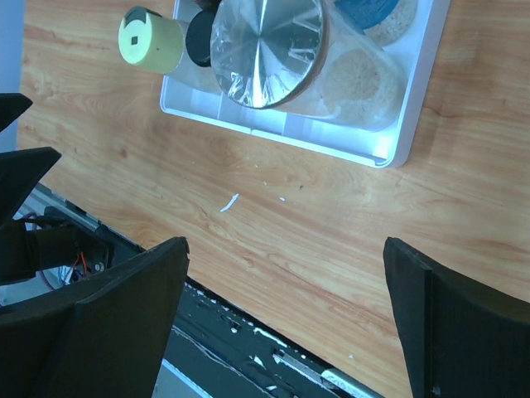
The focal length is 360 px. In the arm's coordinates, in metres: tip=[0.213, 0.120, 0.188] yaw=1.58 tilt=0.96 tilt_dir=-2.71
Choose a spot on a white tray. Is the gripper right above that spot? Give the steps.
White tray: at (378, 149)
Where the gripper would land: (399, 216)
Error right in the picture ≈ -0.015 m
Error up in the picture ≈ 0.056 m
Picture right, in the arm's axes = (cos(yaw), sin(yaw)) = (cos(1.58), sin(1.58)) = (-0.009, 1.000)
Picture up, in the arm's axes = (-sin(yaw), cos(yaw)) = (-1.000, -0.009)
Move = error right * picture right + error up * picture up = -0.015 * (-0.009, 1.000) + 0.056 * (-1.000, -0.009) = (-0.056, -0.016) m
New position = tip + move = (0.213, 0.120) + (-0.056, -0.016) = (0.157, 0.104) m
Length of the move = sqrt((-0.056)^2 + (-0.016)^2) = 0.058 m
Lined up (within 0.02 m)? 0.058 >= 0.02, so no
